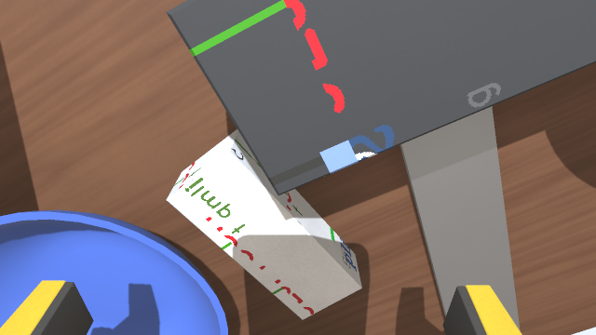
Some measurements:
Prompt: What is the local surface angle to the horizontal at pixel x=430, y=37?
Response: 0 deg

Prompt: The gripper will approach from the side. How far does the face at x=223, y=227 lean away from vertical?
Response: 90 deg

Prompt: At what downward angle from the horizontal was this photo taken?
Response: 62 deg

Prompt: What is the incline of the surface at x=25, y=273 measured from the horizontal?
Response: 24 deg

